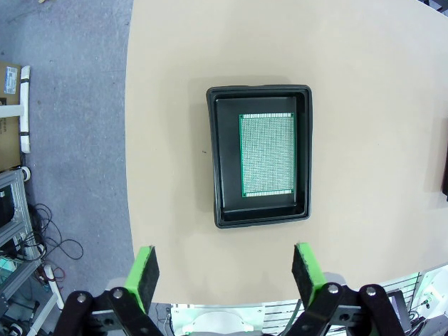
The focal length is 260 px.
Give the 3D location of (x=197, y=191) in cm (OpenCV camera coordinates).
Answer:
(-3.9, 3.4, 36.7)

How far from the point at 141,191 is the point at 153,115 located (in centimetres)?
11.1

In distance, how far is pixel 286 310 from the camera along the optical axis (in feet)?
1.962

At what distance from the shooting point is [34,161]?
1.160m

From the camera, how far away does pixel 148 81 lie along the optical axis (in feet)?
1.074

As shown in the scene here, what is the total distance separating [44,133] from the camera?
1130mm

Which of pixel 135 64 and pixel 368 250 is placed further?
pixel 368 250

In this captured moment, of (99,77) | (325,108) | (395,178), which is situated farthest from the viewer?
(99,77)

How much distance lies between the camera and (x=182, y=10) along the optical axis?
0.308 m

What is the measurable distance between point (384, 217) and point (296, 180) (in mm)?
210

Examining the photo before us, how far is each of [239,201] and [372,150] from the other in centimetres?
23.7

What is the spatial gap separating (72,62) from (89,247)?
3.322ft

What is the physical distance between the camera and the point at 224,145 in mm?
352

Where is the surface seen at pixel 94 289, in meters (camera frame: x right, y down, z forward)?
(-0.832, 0.779, 1.370)

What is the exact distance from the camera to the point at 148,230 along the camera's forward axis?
0.375 metres

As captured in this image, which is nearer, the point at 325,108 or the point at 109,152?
the point at 325,108

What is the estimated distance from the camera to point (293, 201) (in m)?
0.378
